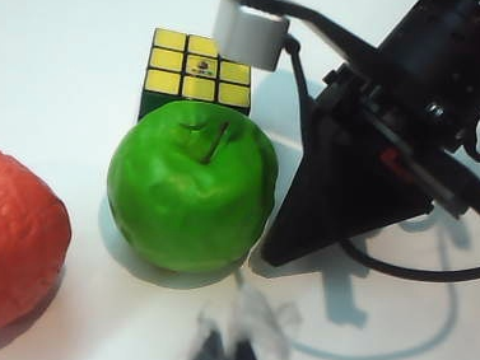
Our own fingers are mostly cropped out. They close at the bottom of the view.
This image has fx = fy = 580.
[INFO] forward TCP travel left to the apple @ (x=192, y=169): 14.5 centimeters.
[INFO] the apple @ (x=192, y=169) offset left or right of the jaws: Left 3.1 centimeters.
